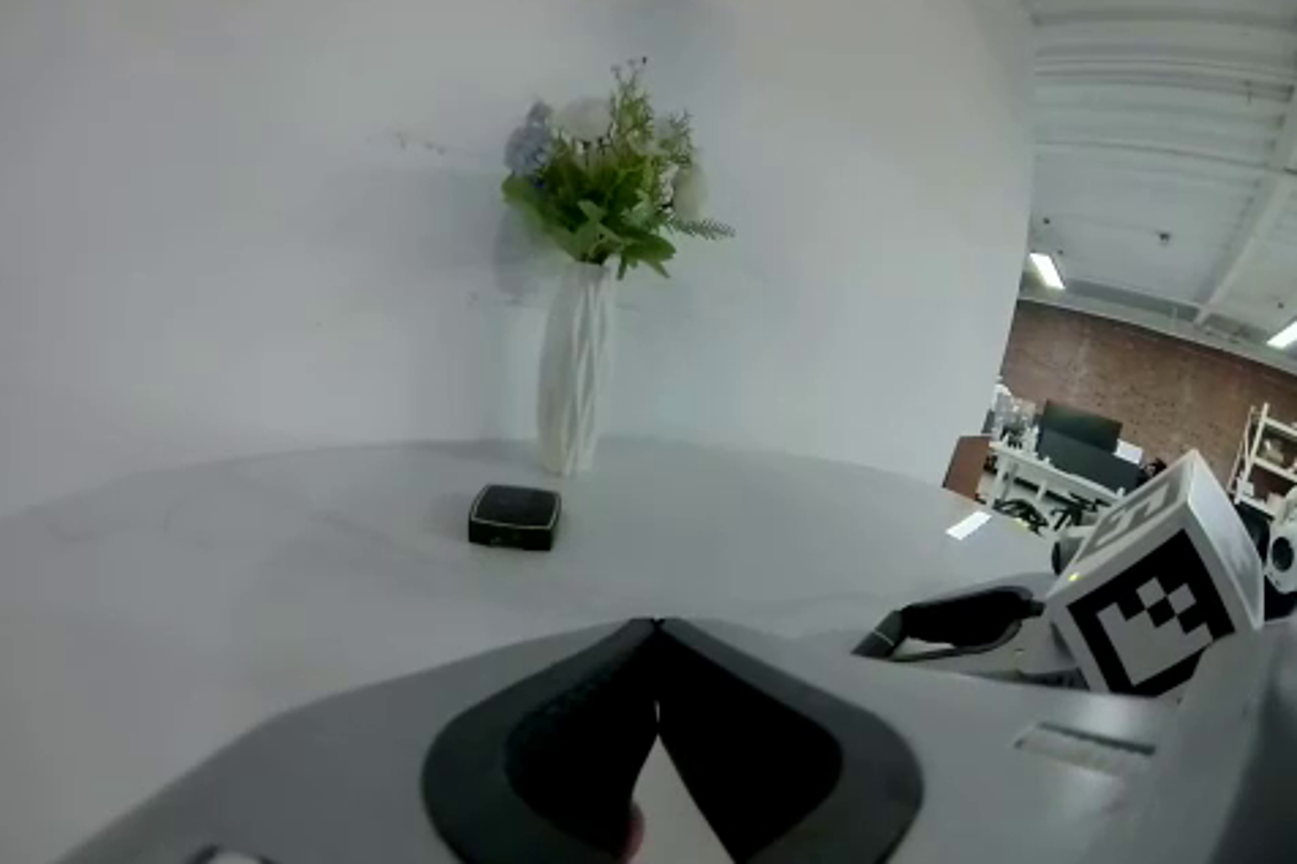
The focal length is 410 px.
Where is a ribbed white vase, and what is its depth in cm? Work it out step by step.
Position in the image: (584, 314)
Endpoints: (558, 472), (592, 265)
Size in the image = sqrt((592 - 558)^2 + (472 - 265)^2) = 210 px
True size ≈ 20.5 cm
Distance from the camera = focal length * true size / size in the image = 410 * 20.5 / 210 = 40.0 cm
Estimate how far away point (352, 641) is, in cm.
17.6
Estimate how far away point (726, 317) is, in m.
0.581
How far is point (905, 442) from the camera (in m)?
1.030
